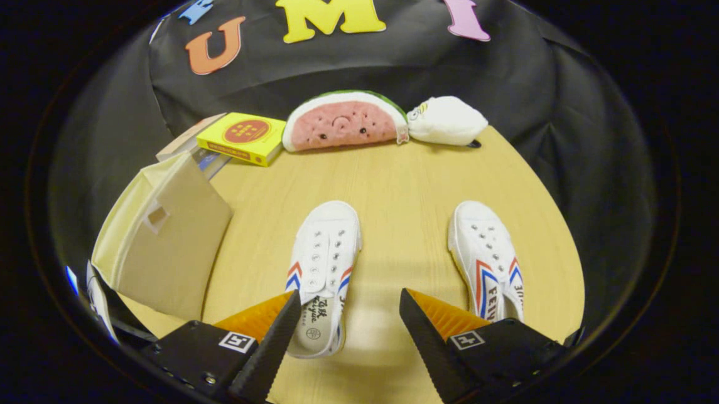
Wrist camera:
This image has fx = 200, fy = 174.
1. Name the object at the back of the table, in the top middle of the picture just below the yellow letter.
a plush watermelon slice
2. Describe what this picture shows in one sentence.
A fisheye view from above two gripper fingers shows a pair of white sneakers with red and blue stripes on a pale wooden table, with a beige fabric box, a yellow box, a watermelon plush and a white soft item around them, and colourful letters on a black cloth behind.
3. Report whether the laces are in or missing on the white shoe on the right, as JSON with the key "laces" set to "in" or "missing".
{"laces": "missing"}
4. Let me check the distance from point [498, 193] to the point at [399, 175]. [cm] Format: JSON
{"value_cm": 20.9}
